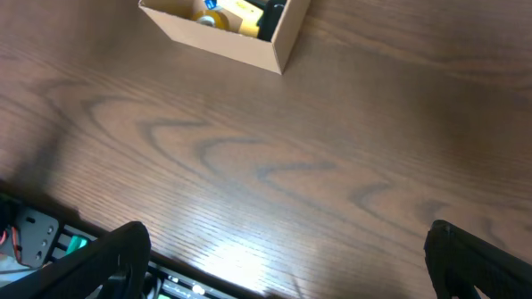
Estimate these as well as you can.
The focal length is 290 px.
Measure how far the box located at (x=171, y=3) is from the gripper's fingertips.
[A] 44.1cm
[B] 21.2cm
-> A
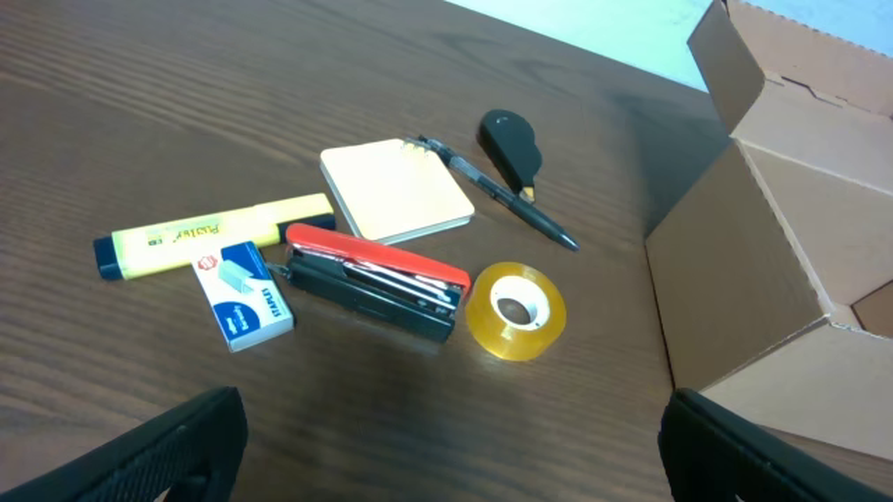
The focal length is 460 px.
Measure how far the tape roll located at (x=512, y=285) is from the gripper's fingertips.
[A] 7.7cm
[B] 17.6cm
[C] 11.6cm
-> B
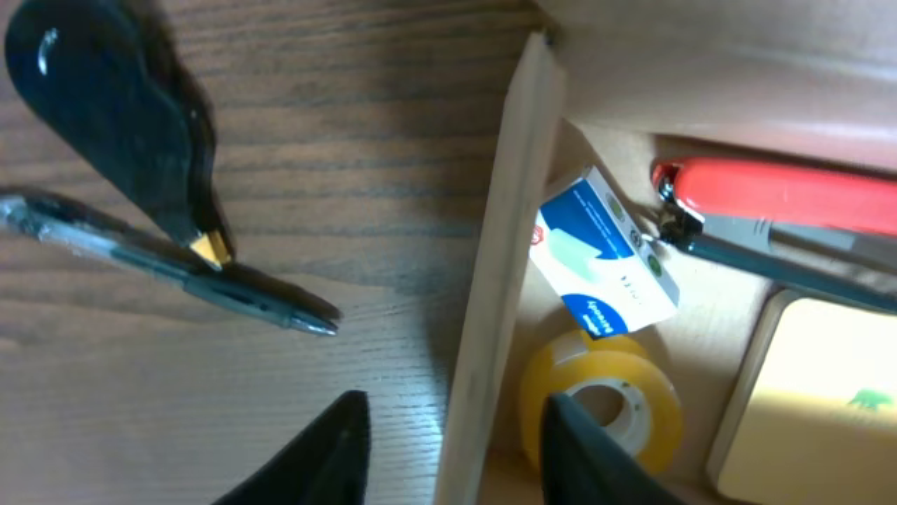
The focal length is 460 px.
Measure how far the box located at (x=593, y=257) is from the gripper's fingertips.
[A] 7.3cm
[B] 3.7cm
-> A
